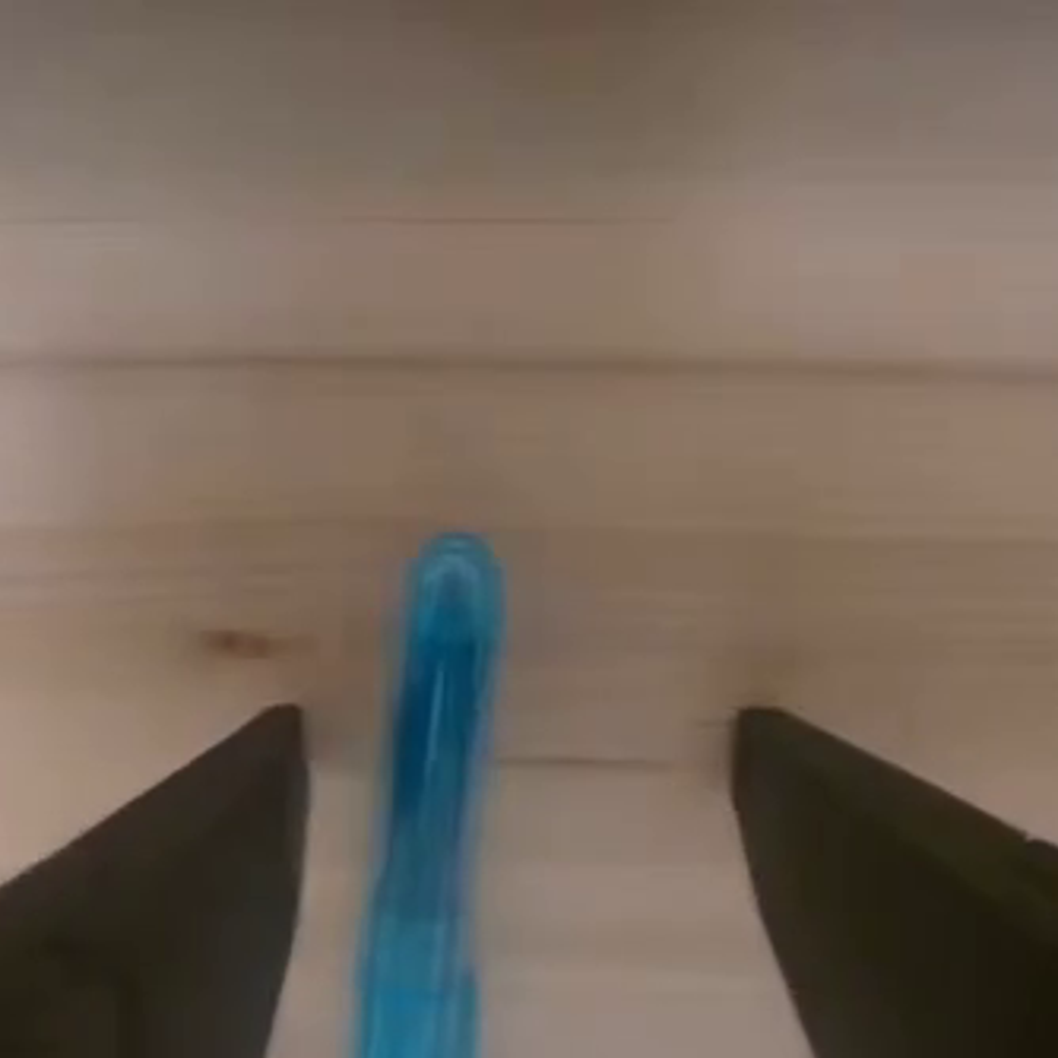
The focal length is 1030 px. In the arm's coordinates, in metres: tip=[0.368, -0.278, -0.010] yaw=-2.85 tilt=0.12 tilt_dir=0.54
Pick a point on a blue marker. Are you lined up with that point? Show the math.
Blue marker: at (438, 796)
Where the gripper would land: (532, 750)
Error right in the picture ≈ -0.010 m
Error up in the picture ≈ -0.002 m
Picture right, in the arm's axes = (cos(yaw), sin(yaw)) = (cos(-2.85), sin(-2.85)) = (-0.958, -0.287)
Picture up, in the arm's axes = (-sin(yaw), cos(yaw)) = (0.287, -0.958)
Move = error right × picture right + error up × picture up = -0.010 × (-0.958, -0.287) + (-0.002) × (0.287, -0.958) = (0.009, 0.005) m
Target = tip + move = (0.368, -0.278) + (0.009, 0.005) = (0.377, -0.273) m
Distance to move = √(0.009² + 0.005²) = 0.010 m
Lined up (within 0.02 m)? 0.010 < 0.02, so yes
